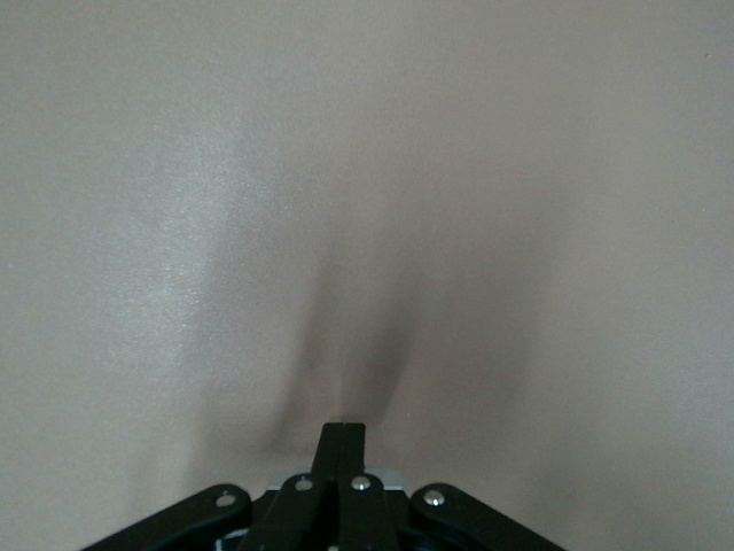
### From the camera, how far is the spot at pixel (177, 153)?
It's about 14.2 centimetres away.

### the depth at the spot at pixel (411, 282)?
15.4 centimetres from the camera.

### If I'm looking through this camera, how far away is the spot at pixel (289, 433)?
The camera is 15.1 centimetres from the spot at pixel (289, 433).

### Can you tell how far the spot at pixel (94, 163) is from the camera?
The depth is 13.9 centimetres.

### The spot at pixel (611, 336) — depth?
Roughly 16.4 centimetres from the viewpoint.

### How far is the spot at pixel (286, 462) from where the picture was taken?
Roughly 15.1 centimetres from the viewpoint.

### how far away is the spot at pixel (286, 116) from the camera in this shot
The spot at pixel (286, 116) sits about 14.7 centimetres away.

